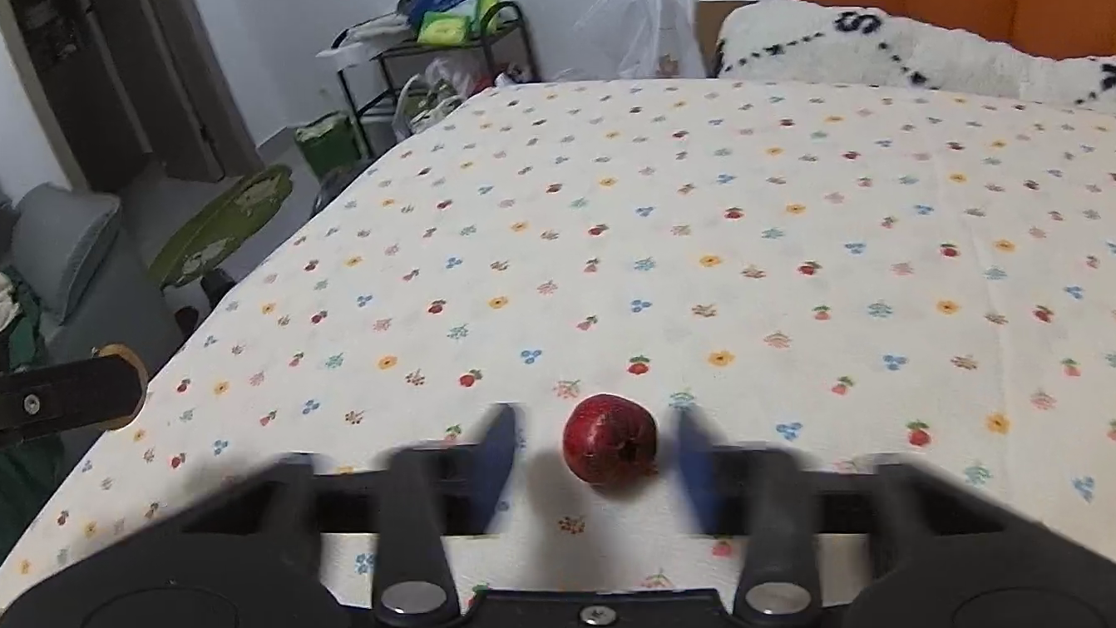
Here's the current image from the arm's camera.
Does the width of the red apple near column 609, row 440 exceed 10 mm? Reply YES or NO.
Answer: YES
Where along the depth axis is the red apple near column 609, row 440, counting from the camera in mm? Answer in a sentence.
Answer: The z-distance from the camera to the red apple near column 609, row 440 is 150 mm.
